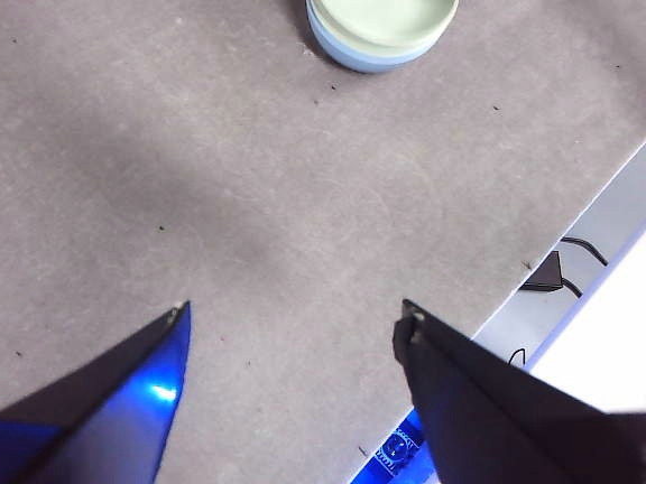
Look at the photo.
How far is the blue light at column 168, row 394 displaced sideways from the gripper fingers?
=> Close to 3 cm left.
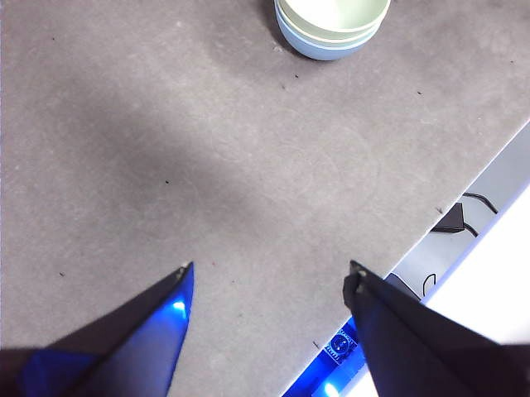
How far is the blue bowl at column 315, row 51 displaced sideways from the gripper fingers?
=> Close to 6 cm right.
